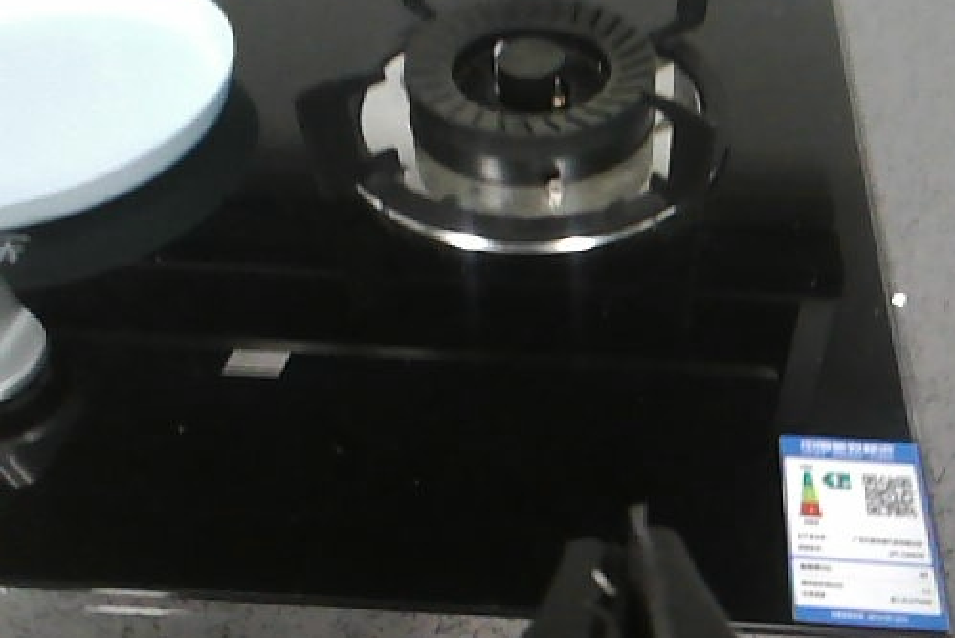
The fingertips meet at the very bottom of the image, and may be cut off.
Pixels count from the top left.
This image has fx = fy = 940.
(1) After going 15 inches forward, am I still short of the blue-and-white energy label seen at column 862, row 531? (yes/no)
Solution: no
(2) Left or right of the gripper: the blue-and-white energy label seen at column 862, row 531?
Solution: right
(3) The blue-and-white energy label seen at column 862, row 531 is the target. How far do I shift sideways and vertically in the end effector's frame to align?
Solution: 3.0 inches to the right, then 3.4 inches down
